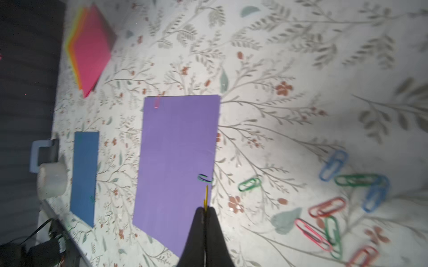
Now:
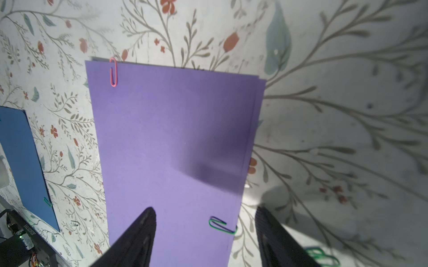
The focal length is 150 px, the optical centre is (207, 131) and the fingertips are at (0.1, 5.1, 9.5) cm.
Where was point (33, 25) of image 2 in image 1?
[120, 85]
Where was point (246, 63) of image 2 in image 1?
[213, 90]
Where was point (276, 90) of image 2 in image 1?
[225, 99]
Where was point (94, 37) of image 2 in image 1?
[150, 87]
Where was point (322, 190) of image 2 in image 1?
[248, 142]
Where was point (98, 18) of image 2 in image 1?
[154, 79]
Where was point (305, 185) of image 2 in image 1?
[241, 142]
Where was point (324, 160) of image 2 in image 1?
[247, 127]
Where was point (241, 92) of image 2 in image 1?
[212, 102]
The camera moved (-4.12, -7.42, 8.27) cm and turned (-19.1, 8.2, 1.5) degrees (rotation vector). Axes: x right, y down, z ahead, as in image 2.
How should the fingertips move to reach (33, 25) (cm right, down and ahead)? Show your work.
In image 1: (120, 85)
Lens distortion: small, but non-square pixels can throw off triangulation
Depth by eye ≈ 15.9 cm
Right of the camera ≈ -18.5 cm
Down from the camera ≈ -10.6 cm
Offset = (right, down, depth) − fingertips = (-18.5, -10.6, 15.9) − (0.1, 5.1, 9.5) = (-18.6, -15.7, 6.4) cm
Between the fingers? no
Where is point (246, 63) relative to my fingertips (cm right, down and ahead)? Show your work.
In image 1: (213, 90)
Lens distortion: small
With the camera's turn undone = (213, 90) rotated by (19.1, -8.2, -1.5) degrees = (188, 28)
Disparity in x = 188 − 246 = -58 px
Pixels from centre = 188 − 207 = -19 px
Depth = (focal length × move right − pixels from centre × move ahead) ÷ disparity = (150 × (-4.12) − (-19) × 8.27) ÷ (-58) = (-618 − (-157.13)) ÷ (-58) = -460.87 ÷ (-58) = 7.9 cm
Right of the camera ≈ 2.1 cm
Down from the camera ≈ -3.3 cm
Offset = (right, down, depth) − fingertips = (2.1, -3.3, 7.9) − (0.1, 5.1, 9.5) = (2.0, -8.4, -1.6) cm
Between the fingers? no
